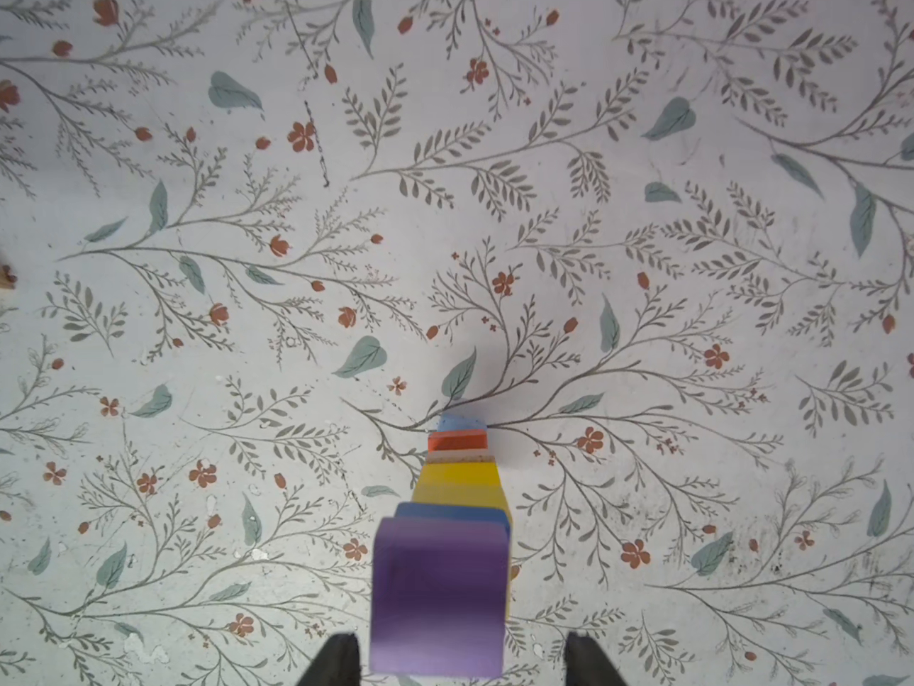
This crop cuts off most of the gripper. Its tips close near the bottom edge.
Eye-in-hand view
The gap from the gripper tips to the purple block at (x=439, y=597) is around 14 mm.
